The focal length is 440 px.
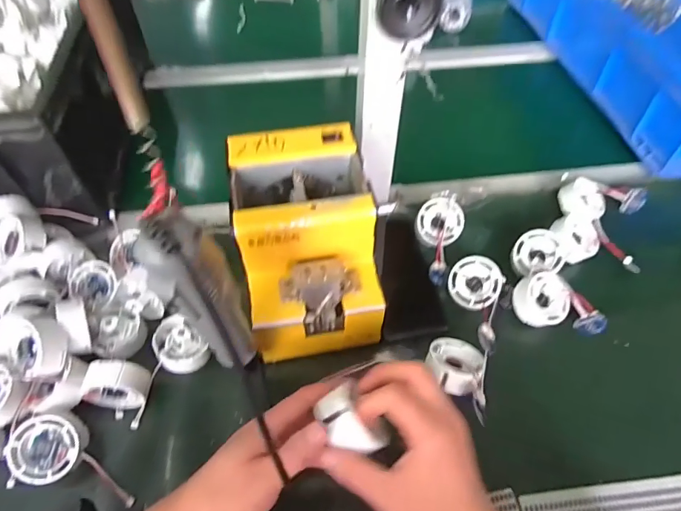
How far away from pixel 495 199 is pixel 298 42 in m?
0.694

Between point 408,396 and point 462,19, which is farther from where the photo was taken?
point 462,19

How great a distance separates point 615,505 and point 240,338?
35.4 centimetres

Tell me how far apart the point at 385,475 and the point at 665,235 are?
48.7 centimetres

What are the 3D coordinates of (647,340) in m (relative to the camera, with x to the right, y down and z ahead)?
(0.330, 0.092, 0.459)

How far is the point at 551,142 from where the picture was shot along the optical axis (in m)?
0.844

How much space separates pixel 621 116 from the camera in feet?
2.200

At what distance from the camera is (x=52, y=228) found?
520 millimetres

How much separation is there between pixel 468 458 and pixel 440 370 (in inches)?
4.56

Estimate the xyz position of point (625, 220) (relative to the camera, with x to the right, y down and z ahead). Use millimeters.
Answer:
(365, -44, 557)

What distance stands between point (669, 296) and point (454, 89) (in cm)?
52.9

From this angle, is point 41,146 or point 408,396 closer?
point 408,396

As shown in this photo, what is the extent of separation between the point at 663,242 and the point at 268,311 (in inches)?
19.35

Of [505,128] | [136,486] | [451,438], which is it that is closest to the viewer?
[451,438]

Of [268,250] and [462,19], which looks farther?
[462,19]

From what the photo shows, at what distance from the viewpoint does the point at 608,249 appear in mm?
515

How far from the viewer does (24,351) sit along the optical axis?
15.95 inches

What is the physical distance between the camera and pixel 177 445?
1.344ft

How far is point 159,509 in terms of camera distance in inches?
11.80

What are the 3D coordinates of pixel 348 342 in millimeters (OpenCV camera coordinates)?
(9, 87, 434)

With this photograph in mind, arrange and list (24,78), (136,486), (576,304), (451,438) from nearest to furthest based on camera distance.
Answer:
(451,438) < (136,486) < (576,304) < (24,78)

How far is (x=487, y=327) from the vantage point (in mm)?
434

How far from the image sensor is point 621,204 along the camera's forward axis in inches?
21.87
